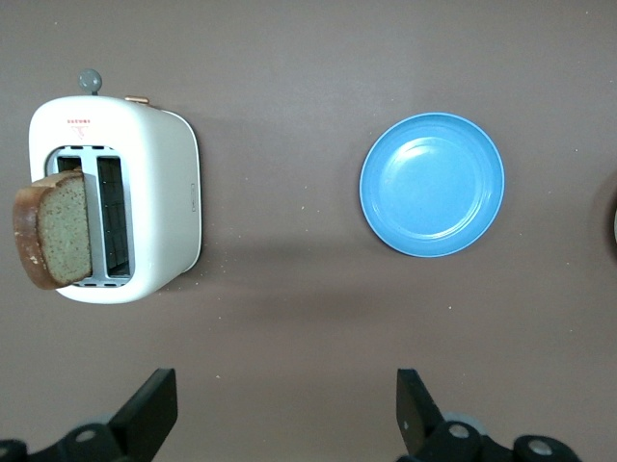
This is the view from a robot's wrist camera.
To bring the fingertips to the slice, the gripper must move 22.7 cm to the left, 6.4 cm up and 17.7 cm forward.
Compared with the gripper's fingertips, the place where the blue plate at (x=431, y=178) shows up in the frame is higher.
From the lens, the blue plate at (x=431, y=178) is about 52.8 cm away.
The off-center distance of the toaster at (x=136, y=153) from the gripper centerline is 16.9 cm to the left.
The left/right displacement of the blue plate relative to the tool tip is 17.9 cm to the right.
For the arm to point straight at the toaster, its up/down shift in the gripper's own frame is 12.6 cm up.
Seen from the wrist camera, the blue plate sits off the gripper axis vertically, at 11.0 cm up.
